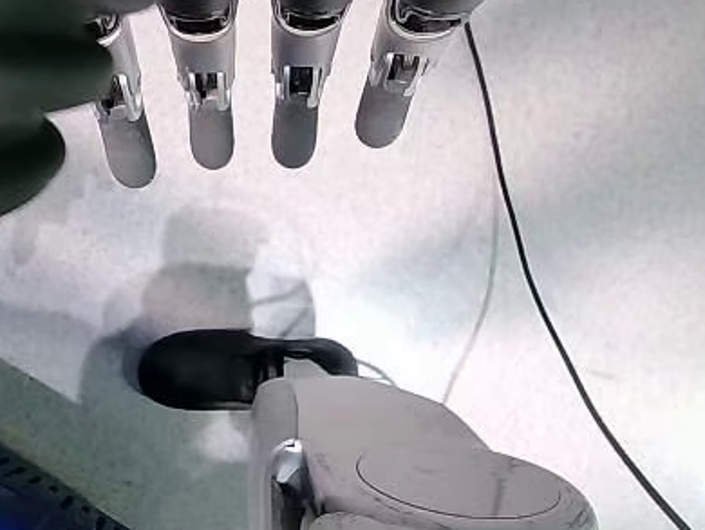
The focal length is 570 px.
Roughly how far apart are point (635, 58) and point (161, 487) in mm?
592

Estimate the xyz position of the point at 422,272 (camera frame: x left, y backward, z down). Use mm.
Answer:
(-63, -560, 7)

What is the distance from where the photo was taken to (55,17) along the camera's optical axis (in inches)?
1.94

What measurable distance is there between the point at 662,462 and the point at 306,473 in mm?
545

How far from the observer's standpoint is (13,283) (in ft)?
1.558

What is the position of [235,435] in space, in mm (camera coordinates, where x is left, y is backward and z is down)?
(108, -515, 159)

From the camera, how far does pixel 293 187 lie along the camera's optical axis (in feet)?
1.755

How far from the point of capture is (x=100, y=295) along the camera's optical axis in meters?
0.494

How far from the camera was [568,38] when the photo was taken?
581 millimetres

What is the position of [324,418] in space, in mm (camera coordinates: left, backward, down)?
(11, -230, 62)

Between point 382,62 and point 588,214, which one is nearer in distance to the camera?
point 382,62

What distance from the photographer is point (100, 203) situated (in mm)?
494

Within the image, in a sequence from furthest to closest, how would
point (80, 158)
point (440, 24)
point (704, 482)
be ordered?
point (704, 482)
point (80, 158)
point (440, 24)

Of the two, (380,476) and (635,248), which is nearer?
(380,476)

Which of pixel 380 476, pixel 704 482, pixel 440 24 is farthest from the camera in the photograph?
pixel 704 482

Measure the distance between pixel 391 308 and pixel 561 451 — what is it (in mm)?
221

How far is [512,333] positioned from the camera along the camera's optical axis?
581 mm

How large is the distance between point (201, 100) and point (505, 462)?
153 mm

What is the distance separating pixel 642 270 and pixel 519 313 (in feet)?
0.401

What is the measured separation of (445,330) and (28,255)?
1.304 feet

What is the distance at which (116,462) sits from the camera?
1.603 feet

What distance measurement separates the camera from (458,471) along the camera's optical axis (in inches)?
7.44
